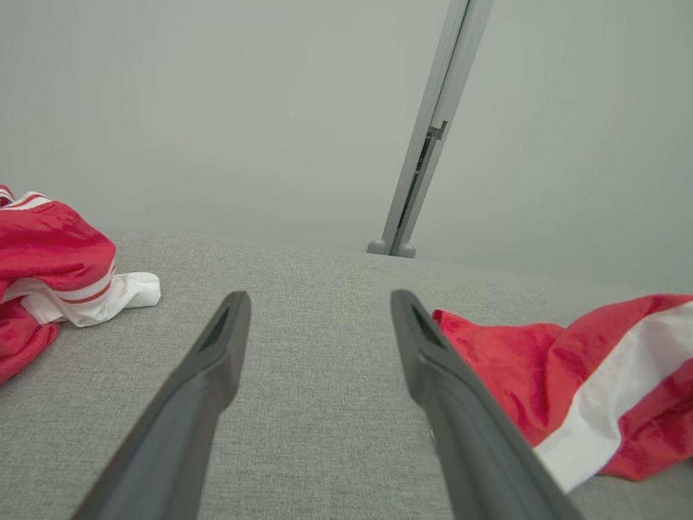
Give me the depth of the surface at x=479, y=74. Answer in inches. 26.0
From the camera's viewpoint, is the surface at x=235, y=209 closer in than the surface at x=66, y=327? nope
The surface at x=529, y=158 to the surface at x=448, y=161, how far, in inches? 6.7
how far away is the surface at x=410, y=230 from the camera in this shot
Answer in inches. 31.4
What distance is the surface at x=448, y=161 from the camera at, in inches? 28.8
